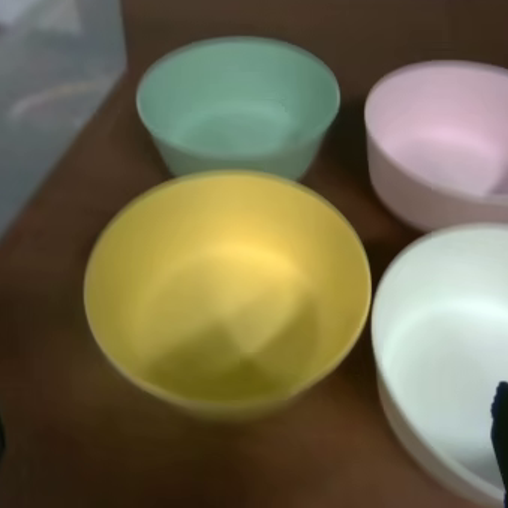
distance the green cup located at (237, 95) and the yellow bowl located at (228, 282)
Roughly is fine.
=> About 16 centimetres apart.
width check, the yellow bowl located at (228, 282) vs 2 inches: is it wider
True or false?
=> true
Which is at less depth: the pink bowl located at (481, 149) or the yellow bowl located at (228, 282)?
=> Closer: the yellow bowl
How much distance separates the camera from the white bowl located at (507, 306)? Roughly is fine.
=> The depth is 24 centimetres.
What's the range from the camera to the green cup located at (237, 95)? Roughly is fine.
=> The camera is 35 centimetres from the green cup located at (237, 95).
